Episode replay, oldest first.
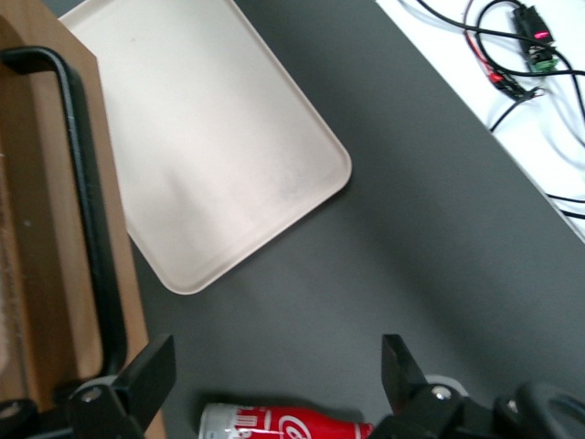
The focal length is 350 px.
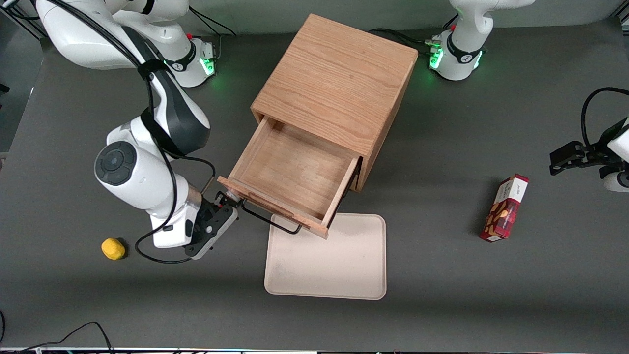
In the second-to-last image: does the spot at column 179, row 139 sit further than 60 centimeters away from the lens Nope
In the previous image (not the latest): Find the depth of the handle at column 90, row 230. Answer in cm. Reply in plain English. 16.9 centimeters.
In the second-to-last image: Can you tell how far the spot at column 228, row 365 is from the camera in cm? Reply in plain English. About 42.1 centimeters from the camera.
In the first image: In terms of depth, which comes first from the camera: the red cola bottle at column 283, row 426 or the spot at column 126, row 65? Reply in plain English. The red cola bottle at column 283, row 426, by the look of it.
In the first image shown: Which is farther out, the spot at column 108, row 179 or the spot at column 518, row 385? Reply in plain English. The farther one is the spot at column 518, row 385.
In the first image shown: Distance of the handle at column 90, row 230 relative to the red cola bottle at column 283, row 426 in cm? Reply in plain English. Approximately 31.3 centimeters.
